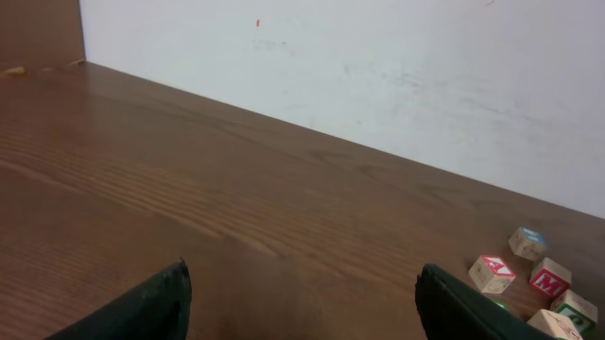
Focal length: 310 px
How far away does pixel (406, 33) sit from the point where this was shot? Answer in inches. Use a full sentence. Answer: The camera sees pixel (406, 33) at a depth of 19.8 inches.
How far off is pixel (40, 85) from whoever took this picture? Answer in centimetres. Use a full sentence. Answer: The camera is separated from pixel (40, 85) by 49.7 centimetres.
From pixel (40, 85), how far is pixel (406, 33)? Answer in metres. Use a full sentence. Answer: As the crow flies, pixel (40, 85) to pixel (406, 33) is 0.606 metres.
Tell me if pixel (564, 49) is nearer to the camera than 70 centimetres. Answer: Yep
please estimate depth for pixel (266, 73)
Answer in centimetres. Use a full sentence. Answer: Pixel (266, 73) sits 57.1 centimetres from the camera.
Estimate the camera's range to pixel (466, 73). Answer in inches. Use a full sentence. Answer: The range from the camera to pixel (466, 73) is 20.2 inches.
